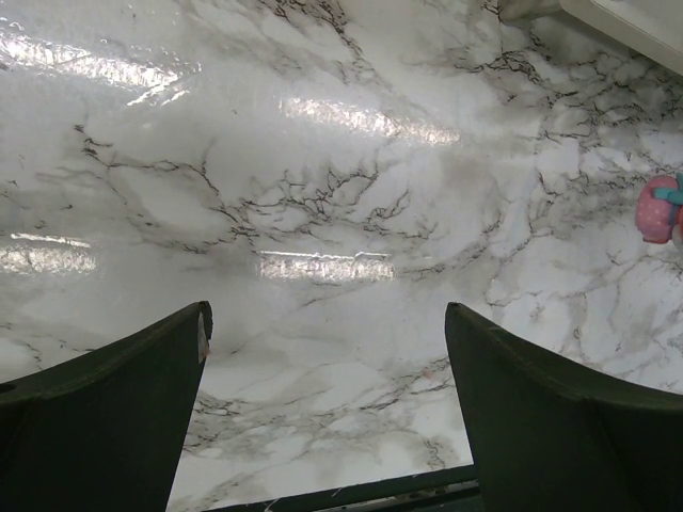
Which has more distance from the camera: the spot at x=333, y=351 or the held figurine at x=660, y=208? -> the spot at x=333, y=351
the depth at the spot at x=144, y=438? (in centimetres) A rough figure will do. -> 10 cm
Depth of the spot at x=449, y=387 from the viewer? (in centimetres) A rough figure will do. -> 32 cm
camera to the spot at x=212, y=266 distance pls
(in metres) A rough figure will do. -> 0.22 m
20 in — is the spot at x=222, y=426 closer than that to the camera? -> yes
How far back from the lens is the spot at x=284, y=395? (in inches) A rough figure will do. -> 10 in
